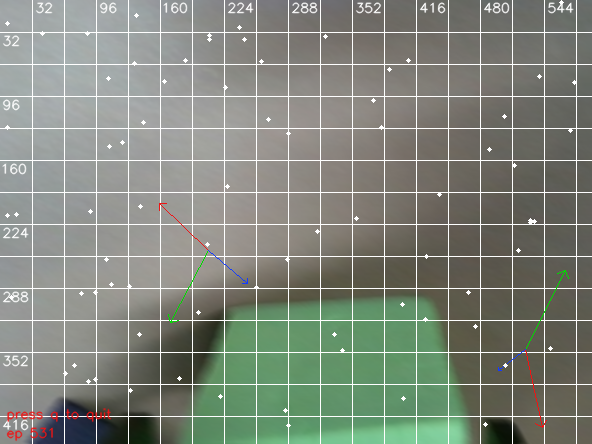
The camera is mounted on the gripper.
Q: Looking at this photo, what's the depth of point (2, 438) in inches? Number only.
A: 7.5
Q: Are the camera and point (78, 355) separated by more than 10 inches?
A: No.
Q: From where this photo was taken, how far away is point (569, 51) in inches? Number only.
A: 5.5
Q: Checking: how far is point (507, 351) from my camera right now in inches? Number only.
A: 6.7
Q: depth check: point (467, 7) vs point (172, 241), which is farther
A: point (172, 241)
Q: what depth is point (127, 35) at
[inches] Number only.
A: 5.8
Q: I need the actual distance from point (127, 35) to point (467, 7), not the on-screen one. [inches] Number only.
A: 3.4
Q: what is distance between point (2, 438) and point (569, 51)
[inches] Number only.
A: 8.3
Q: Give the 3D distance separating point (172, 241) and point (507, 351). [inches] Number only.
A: 4.3
